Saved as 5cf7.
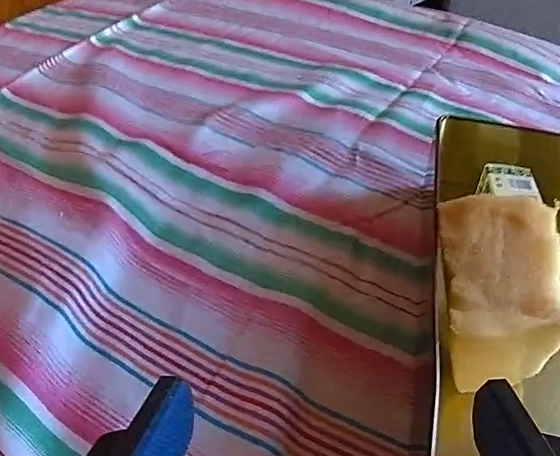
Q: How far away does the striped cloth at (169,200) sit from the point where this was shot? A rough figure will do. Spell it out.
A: thirty-one centimetres
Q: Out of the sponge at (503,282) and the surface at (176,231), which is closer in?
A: the sponge at (503,282)
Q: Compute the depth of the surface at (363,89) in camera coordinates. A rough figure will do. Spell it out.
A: forty-one centimetres
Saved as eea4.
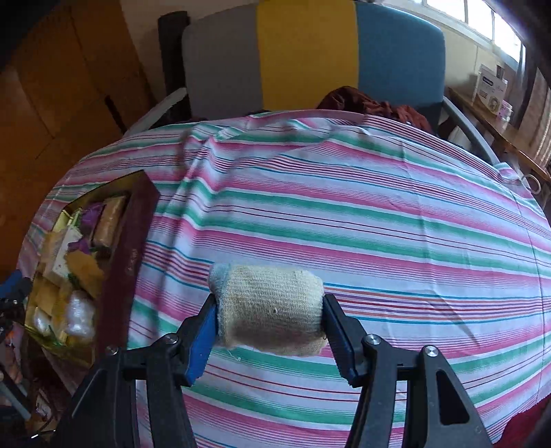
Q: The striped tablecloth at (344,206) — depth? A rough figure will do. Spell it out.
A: twenty-five centimetres
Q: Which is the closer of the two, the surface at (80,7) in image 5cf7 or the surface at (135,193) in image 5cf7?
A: the surface at (135,193) in image 5cf7
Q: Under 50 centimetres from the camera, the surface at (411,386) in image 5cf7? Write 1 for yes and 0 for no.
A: 1
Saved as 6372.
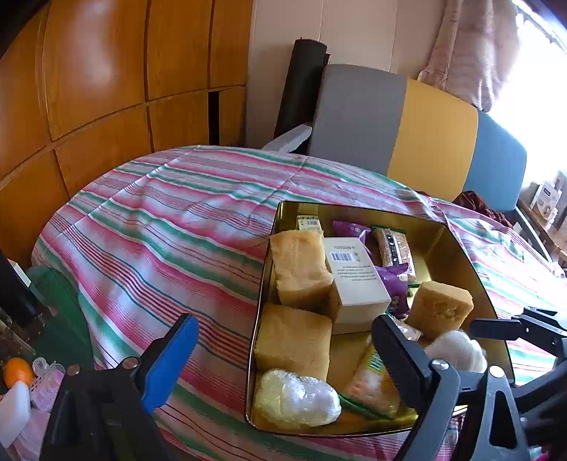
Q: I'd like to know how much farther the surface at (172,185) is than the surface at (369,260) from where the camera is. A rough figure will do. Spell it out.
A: twenty-one centimetres
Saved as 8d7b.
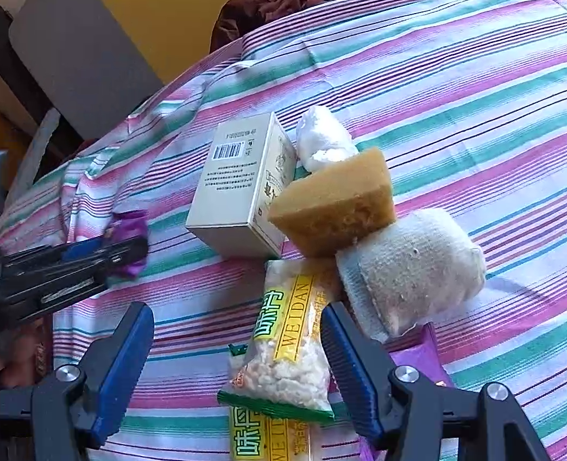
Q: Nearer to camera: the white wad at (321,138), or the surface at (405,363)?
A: the surface at (405,363)
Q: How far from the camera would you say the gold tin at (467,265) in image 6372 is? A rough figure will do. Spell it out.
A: twenty-four centimetres
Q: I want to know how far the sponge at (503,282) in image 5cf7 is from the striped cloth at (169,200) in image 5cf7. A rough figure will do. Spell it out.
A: twenty centimetres
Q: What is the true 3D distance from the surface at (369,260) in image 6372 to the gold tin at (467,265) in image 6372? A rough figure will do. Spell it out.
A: seventeen centimetres
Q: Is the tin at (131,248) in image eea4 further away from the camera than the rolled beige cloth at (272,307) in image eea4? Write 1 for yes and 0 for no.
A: 1
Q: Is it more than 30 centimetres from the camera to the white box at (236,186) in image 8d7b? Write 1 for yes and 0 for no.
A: 0
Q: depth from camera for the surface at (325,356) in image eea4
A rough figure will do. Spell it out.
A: sixteen centimetres
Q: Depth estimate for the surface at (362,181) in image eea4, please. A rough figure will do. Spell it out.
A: twenty-seven centimetres
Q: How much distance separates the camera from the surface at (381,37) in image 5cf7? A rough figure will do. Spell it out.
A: forty-eight centimetres
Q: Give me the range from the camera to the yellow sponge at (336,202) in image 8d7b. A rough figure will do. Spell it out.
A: eighteen centimetres
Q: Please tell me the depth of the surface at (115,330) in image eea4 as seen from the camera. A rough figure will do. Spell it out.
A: seventeen centimetres
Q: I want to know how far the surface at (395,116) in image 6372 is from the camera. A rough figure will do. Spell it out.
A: eighty-two centimetres
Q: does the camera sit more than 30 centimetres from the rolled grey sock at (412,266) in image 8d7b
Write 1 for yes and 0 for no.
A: 0
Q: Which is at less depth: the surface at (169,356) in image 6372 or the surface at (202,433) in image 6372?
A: the surface at (169,356) in image 6372
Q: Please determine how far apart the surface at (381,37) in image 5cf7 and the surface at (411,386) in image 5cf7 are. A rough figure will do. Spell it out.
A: thirty-eight centimetres
